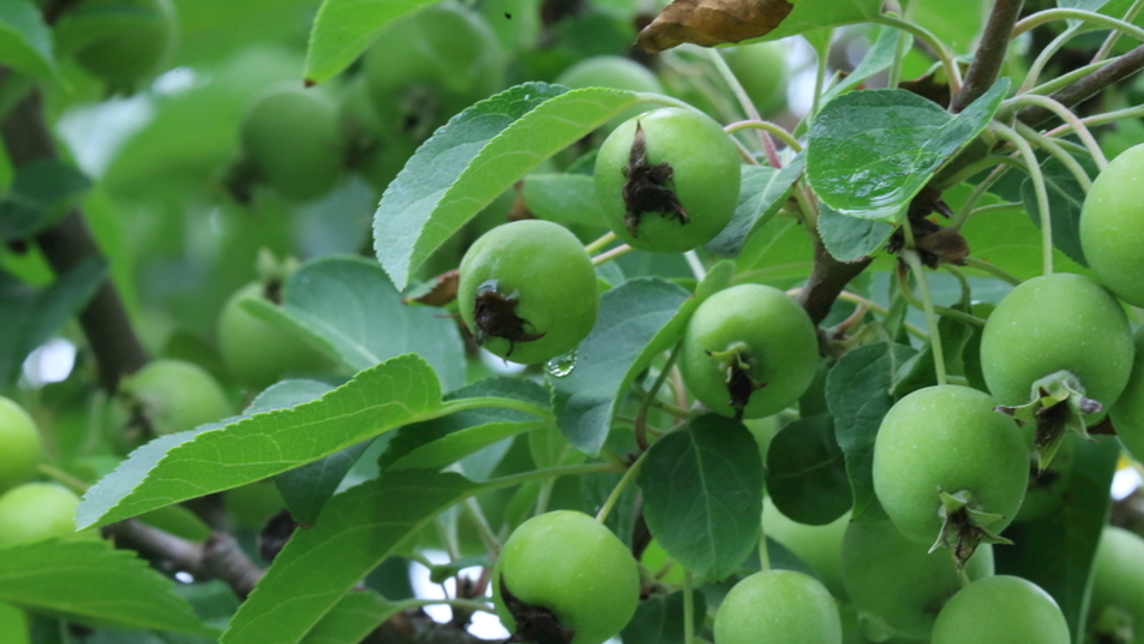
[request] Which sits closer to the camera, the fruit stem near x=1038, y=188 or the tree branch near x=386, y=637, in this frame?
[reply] the fruit stem
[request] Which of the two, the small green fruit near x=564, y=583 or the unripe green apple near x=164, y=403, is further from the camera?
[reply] the unripe green apple
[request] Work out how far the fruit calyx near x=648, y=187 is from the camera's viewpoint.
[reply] 29.0 cm
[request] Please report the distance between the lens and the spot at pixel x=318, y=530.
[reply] 31.9 cm
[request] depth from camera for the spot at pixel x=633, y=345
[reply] 31.1 cm
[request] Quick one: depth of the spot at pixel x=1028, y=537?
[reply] 35.5 cm
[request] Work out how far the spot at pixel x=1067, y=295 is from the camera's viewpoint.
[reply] 26.7 cm
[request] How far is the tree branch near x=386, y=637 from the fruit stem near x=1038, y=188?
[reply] 15.4 cm
